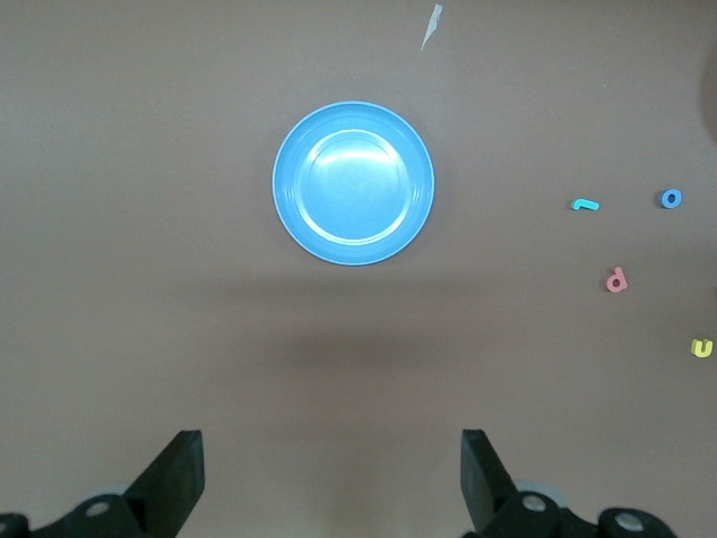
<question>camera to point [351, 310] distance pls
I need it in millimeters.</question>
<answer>Approximately 585 mm.</answer>
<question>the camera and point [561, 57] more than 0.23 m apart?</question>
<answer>Yes.</answer>
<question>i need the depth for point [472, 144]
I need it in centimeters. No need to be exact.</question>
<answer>Roughly 55 cm from the viewpoint.</answer>
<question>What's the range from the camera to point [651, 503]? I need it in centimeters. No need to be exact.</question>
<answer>Estimated at 64 cm.</answer>
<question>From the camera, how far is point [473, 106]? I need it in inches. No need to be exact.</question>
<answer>It's roughly 21 in from the lens.</answer>
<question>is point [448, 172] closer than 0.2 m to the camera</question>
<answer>No.</answer>
